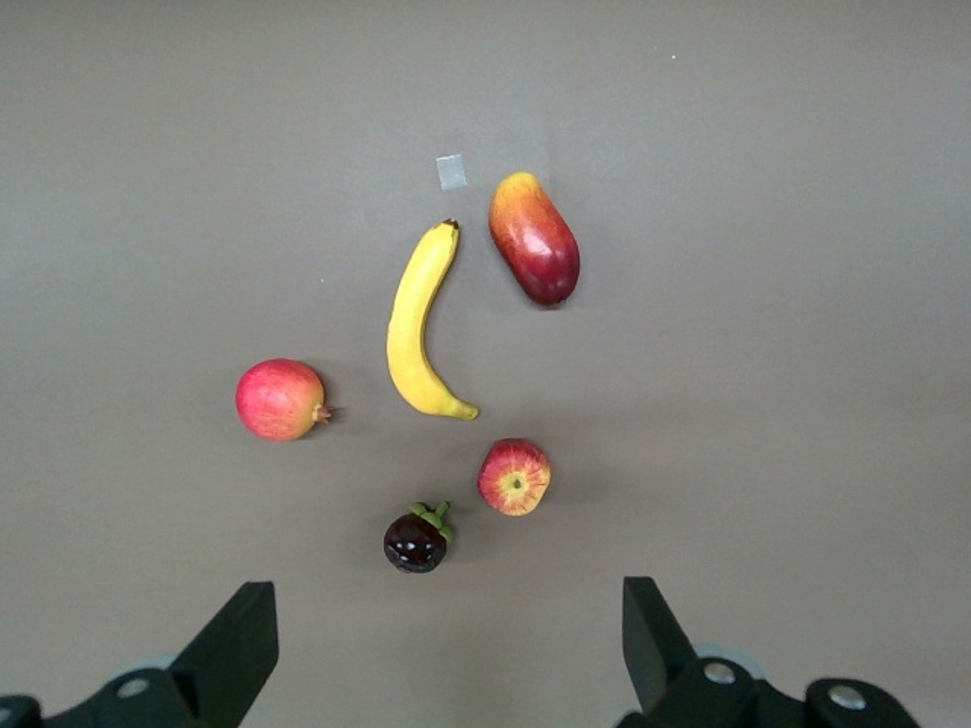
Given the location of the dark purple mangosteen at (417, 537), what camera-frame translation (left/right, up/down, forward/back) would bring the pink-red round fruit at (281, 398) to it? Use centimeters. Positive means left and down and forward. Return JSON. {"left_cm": -11.7, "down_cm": 13.4, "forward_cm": 3.7}
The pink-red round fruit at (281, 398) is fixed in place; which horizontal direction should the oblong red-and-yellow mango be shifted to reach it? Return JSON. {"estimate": "left"}
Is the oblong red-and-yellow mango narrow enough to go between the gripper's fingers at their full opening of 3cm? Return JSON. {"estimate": false}
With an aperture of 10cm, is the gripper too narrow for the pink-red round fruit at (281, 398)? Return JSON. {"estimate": false}
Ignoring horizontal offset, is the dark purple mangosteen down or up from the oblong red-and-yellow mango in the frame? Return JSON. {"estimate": "down"}
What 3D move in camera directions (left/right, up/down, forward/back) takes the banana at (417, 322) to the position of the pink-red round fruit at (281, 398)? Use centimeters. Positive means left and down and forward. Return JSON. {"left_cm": 11.9, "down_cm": 6.9, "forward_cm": -2.4}
